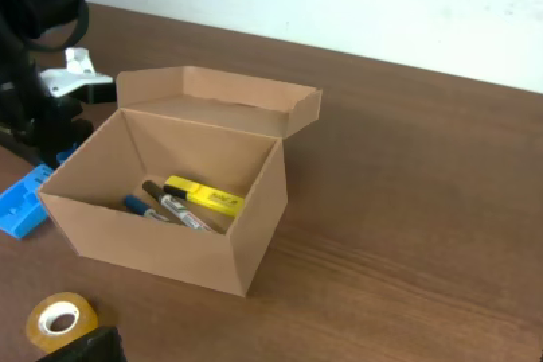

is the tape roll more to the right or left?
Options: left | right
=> left
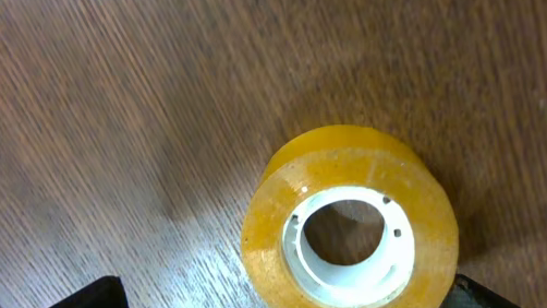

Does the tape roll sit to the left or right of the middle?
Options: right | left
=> right
